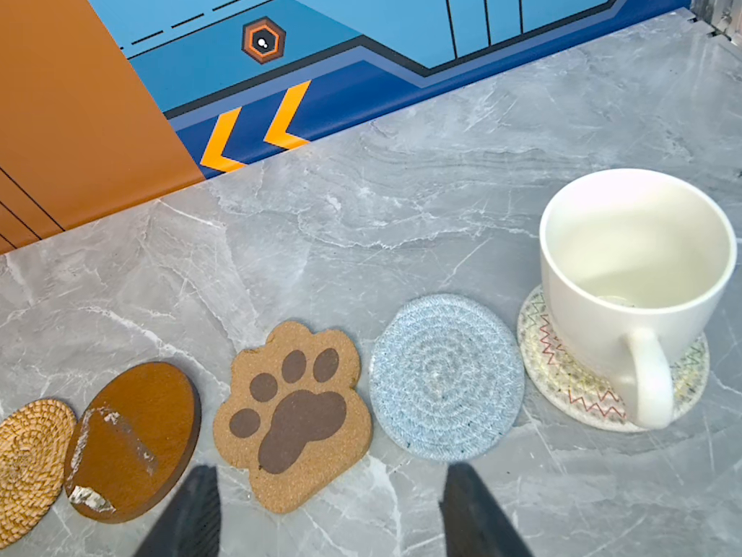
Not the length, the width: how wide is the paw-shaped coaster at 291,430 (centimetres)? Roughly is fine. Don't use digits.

Eleven centimetres.

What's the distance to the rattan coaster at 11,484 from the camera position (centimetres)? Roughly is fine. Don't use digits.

Thirty-eight centimetres.

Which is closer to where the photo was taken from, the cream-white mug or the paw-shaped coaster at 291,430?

The cream-white mug.

